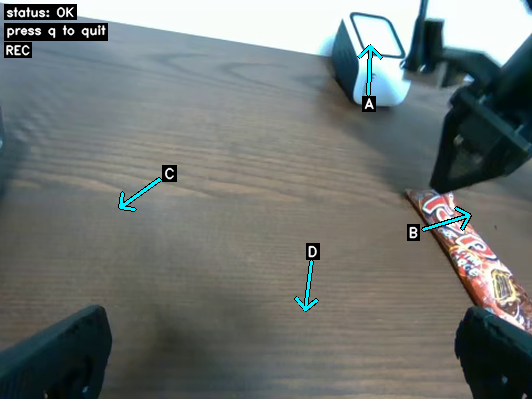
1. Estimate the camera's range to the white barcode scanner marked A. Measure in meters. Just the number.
0.474
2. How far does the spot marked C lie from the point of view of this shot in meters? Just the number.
0.295
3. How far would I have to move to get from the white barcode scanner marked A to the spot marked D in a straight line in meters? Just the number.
0.373
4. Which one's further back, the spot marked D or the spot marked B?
spot marked B
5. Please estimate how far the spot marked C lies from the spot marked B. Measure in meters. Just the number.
0.343
